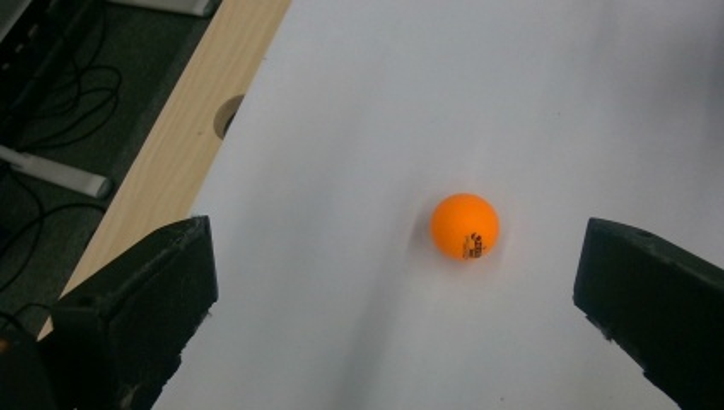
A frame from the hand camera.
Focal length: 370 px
- how far is it the ball seen at [465, 228] to the wooden strip seen at [183, 144]
I need it in millimetres.
- 267 mm
- how far is it the surface at [654, 291] to the surface at [152, 176]
I need it in millimetres.
- 363 mm
- how far is it the surface at [463, 229] to the surface at [564, 99]
I need it in millimetres.
- 136 mm
- how far is it the surface at [101, 105] to the surface at [444, 212]
I need it in millimetres.
- 1518 mm
- I'd like the distance from the camera to the ball seen at [465, 228]. I need it in millimetres.
- 208 mm
- Find the depth of the wooden strip seen at [183, 144]. I need it in millimetres.
- 339 mm
- At what distance from the camera does the surface at [152, 176] appear (millimetres)?
- 334 mm
